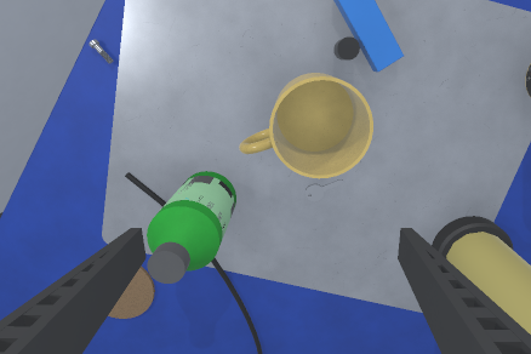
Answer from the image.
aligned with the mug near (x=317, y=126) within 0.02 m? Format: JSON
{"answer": false}
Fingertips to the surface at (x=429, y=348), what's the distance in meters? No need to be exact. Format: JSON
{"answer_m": 0.44}
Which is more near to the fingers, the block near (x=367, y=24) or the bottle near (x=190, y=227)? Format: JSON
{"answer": "bottle"}
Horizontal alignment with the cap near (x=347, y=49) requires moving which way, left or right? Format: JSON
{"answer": "right"}
